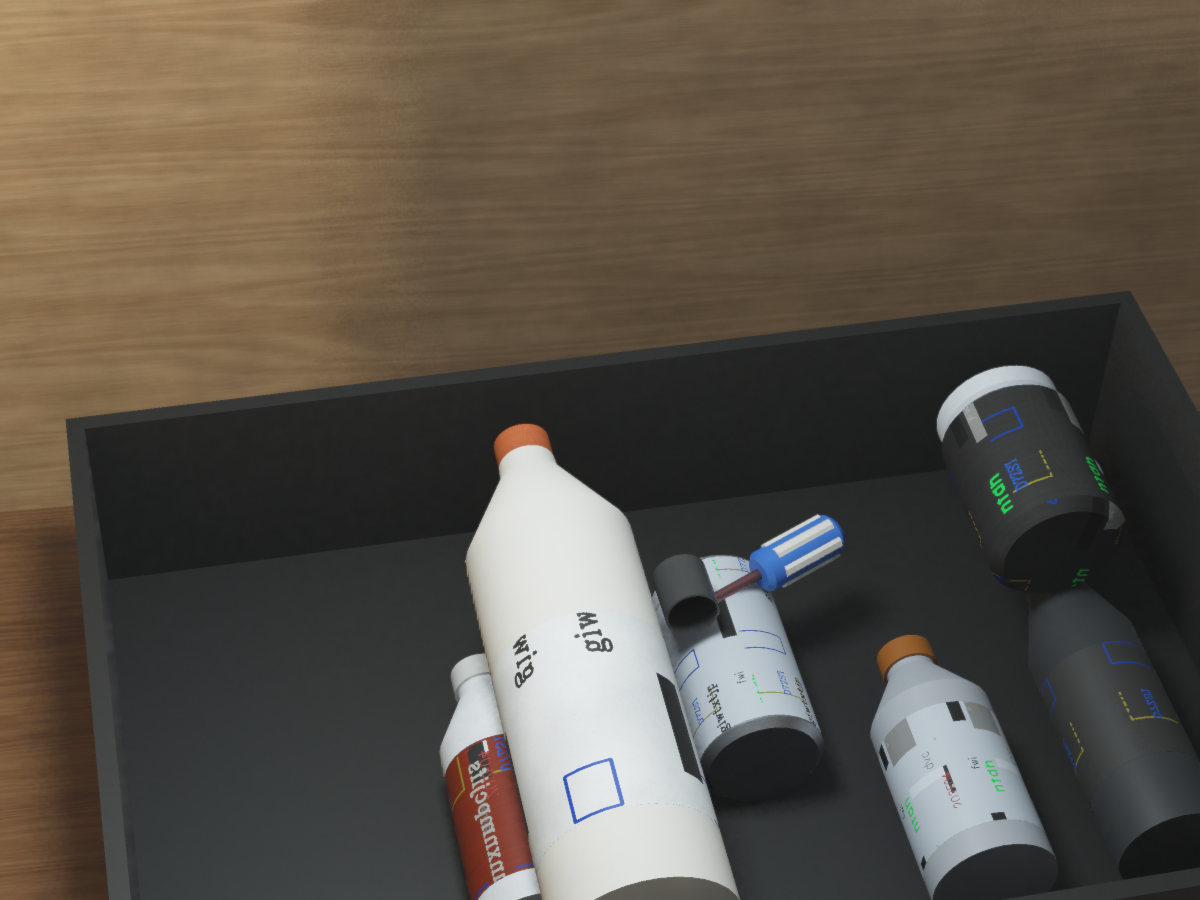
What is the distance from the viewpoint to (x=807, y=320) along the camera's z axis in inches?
74.36

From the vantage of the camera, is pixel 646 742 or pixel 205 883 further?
pixel 205 883

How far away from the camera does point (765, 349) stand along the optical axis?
1395 mm

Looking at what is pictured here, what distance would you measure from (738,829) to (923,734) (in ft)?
0.359

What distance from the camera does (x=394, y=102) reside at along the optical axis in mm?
1694

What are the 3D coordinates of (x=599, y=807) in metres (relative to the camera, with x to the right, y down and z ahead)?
(0.000, 0.162, 1.140)

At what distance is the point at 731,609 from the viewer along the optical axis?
1.319 metres

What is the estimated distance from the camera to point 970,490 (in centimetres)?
134.7

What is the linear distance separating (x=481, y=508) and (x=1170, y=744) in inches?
16.06

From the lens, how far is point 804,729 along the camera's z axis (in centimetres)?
127.5

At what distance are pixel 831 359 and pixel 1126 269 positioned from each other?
566 millimetres

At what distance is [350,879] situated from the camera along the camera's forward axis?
1.268 m

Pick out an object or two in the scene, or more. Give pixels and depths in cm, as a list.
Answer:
- cap [685,594]: 128.3 cm
- jar [1028,480]: 131.8 cm

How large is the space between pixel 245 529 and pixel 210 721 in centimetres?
12.1

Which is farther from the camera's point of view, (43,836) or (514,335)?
(514,335)

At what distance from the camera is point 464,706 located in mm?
1291

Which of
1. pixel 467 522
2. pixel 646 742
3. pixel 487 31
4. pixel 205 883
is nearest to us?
pixel 646 742

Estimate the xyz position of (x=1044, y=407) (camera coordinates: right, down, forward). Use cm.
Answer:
(23.9, -2.3, 135.3)
